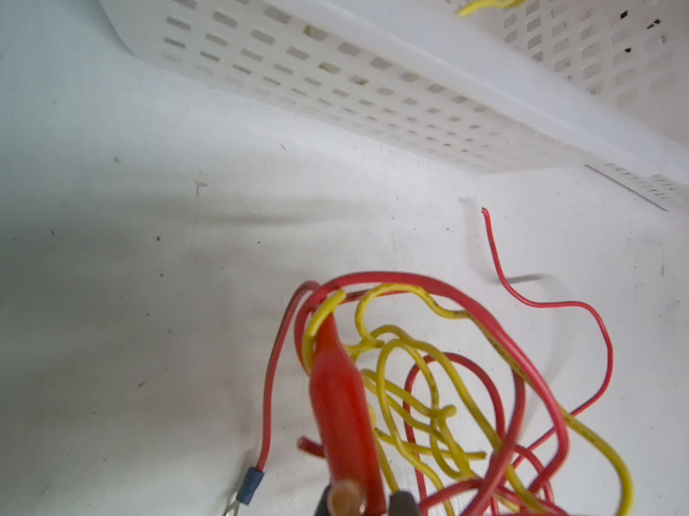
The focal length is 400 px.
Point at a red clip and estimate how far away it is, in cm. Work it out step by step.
Location: (351, 413)
Edges: (317, 424), (369, 414)
Size in the image = sqrt((369 - 317)^2 + (424 - 414)^2) = 53 px
Physical size: about 1.1 cm
Depth = focal length * physical size / size in the image = 400 * 1.1 / 53 = 8.3 cm
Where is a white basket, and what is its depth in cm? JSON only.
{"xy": [307, 58], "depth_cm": 12.0}
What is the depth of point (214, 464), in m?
0.15
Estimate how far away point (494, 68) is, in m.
0.10
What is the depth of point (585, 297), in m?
0.28
